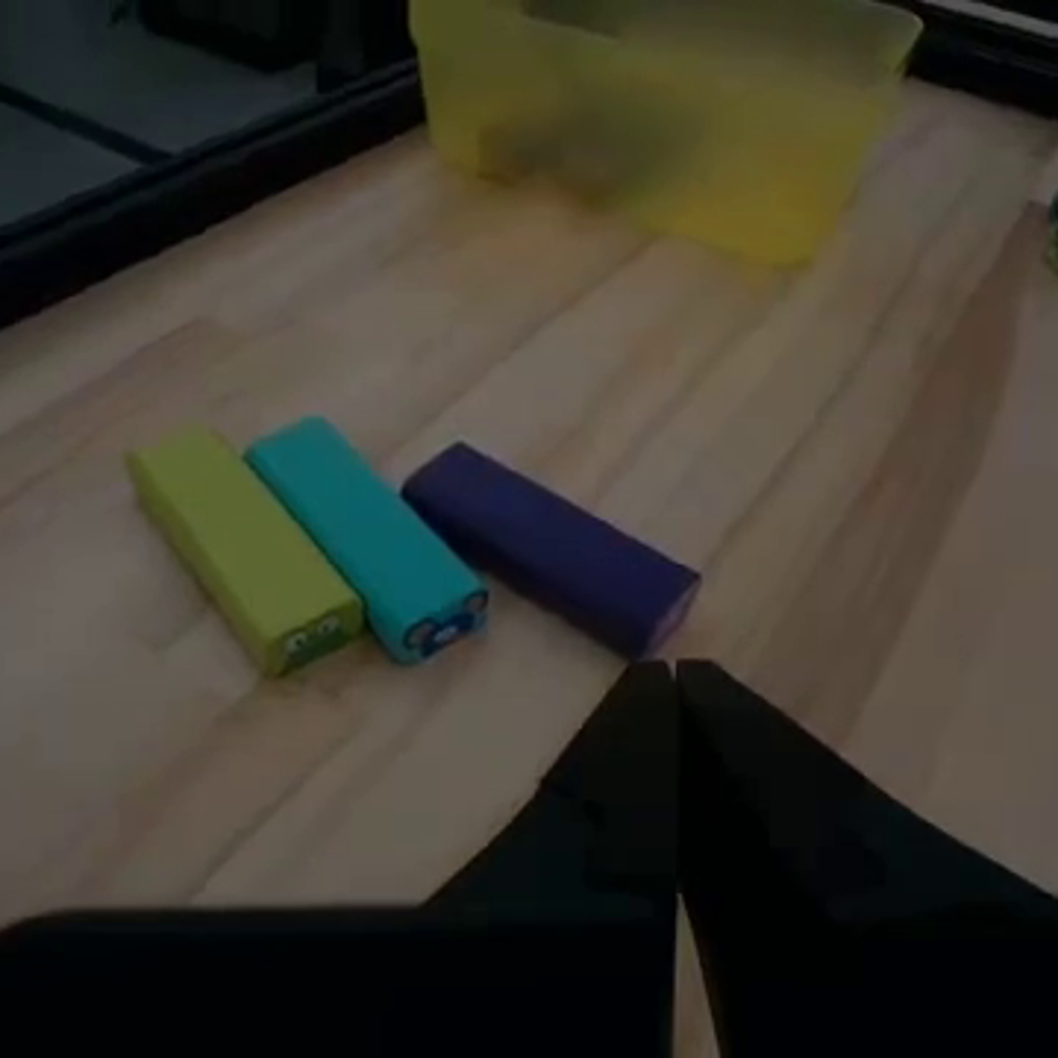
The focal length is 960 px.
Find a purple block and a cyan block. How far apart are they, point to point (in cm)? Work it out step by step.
Purple block: pixel (577, 568), depth ≈ 22.9 cm
Cyan block: pixel (421, 589), depth ≈ 21.8 cm
Difference across the image ≈ 3.6 cm
Depth difference = 22.9 - 21.8 = 1.1 cm
Straight-line distance = √(difference across the image² + depth difference²) = √(3.6² + 1.1²) = 3.8 cm
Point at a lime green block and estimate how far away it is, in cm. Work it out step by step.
Pixel: (251, 556)
Edges: (198, 578), (287, 511)
Size in pixels = √((287 - 198)² + (578 - 511)²) = 111 px
Physical size ≈ 2.6 cm
Distance from the camera = focal length × physical size / size in pixels = 960 × 2.6 / 111 = 22.5 cm
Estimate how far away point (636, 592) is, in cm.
22.5
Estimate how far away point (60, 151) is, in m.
2.059
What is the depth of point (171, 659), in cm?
21.4
